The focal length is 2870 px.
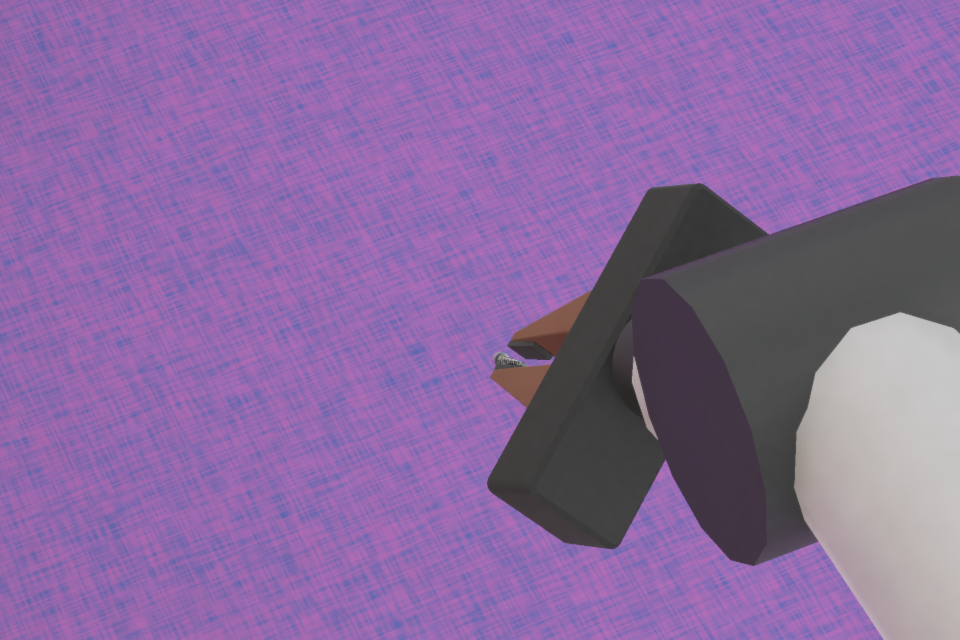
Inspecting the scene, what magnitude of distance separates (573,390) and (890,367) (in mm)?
182

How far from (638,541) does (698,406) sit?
1.29 meters

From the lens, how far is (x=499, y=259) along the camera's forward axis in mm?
2329

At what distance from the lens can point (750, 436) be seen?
0.85m

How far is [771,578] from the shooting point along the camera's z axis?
2.15 metres

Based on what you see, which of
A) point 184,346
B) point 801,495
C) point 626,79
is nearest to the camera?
point 801,495

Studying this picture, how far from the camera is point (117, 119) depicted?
2414 mm

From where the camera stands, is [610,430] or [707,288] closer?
[707,288]

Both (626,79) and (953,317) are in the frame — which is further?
(626,79)

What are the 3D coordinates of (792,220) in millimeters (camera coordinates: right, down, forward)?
(256, -82, 2354)

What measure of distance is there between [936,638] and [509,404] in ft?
4.87

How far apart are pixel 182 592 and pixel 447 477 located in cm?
22.2

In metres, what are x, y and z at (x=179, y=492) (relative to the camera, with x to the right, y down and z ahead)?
(-0.229, 0.132, 2.193)

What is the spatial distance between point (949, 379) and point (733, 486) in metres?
0.08

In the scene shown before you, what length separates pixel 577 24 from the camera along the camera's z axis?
8.140ft

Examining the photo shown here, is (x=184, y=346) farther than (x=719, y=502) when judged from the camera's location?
Yes

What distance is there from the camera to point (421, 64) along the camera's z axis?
2.45 metres

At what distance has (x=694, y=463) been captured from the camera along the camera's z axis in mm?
908

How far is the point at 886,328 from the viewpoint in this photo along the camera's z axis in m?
0.85

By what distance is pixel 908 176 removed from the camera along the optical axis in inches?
93.81

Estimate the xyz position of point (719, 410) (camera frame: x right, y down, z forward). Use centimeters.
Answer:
(7.2, 2.7, 86.7)

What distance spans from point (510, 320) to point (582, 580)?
247 mm

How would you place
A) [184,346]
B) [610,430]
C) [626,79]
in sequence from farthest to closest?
[626,79]
[184,346]
[610,430]
